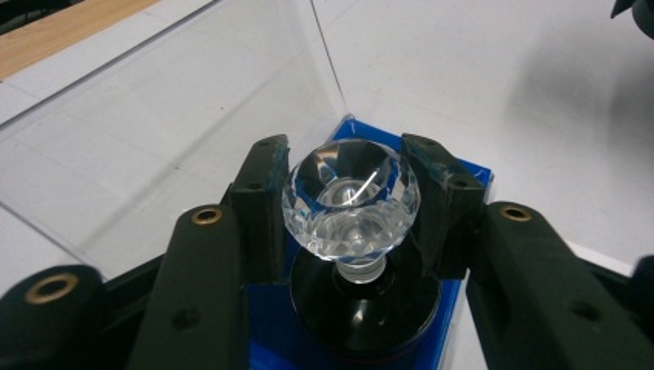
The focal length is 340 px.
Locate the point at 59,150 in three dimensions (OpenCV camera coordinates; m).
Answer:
(-0.153, -0.020, 0.190)

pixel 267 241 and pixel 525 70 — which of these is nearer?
pixel 267 241

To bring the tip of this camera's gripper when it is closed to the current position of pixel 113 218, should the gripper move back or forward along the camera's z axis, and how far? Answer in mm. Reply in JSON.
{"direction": "forward", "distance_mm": 56}

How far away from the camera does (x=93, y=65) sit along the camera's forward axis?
0.238 m

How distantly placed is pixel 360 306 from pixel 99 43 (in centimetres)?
28.1

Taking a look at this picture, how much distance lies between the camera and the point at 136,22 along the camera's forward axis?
10.98 inches

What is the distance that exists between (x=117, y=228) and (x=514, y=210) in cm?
16.7

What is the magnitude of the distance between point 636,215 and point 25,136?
0.348 meters

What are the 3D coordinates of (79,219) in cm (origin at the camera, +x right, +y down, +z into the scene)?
(-12.2, 1.7, 16.3)

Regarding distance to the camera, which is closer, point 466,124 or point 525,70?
point 466,124

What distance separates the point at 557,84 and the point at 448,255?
24.0 cm

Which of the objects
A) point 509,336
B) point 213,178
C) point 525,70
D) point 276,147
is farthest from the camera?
point 525,70

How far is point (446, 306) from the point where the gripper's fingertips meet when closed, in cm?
7.0

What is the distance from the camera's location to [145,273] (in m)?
0.072

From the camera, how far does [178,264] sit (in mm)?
63

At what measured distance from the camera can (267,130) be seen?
20.7 centimetres

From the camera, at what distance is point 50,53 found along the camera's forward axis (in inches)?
10.77

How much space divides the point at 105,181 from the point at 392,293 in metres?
0.160

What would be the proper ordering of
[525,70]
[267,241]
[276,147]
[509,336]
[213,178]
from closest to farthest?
[509,336] → [267,241] → [276,147] → [213,178] → [525,70]

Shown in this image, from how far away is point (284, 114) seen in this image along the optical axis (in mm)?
217

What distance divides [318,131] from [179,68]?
0.391 feet

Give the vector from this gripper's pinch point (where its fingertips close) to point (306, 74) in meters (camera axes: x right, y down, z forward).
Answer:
(-0.020, -0.076, 0.137)

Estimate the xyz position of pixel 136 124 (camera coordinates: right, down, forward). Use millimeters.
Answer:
(-118, -38, 205)

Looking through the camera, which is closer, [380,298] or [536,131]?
[380,298]

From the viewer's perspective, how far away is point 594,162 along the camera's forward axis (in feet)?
0.666

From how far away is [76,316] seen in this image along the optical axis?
5.2cm

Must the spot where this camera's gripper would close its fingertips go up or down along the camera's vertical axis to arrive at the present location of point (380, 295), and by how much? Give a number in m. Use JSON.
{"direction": "down", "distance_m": 0.040}
